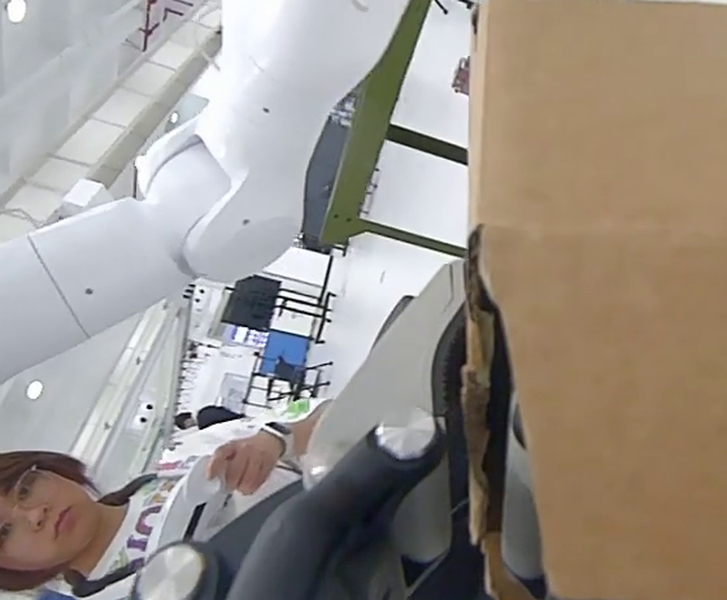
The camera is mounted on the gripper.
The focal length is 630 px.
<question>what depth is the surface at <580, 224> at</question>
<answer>7.0cm</answer>
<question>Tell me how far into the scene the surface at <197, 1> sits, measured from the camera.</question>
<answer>680.6cm</answer>
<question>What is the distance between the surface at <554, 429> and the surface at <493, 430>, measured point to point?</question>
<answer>3.1cm</answer>
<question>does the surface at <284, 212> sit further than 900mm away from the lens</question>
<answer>no</answer>
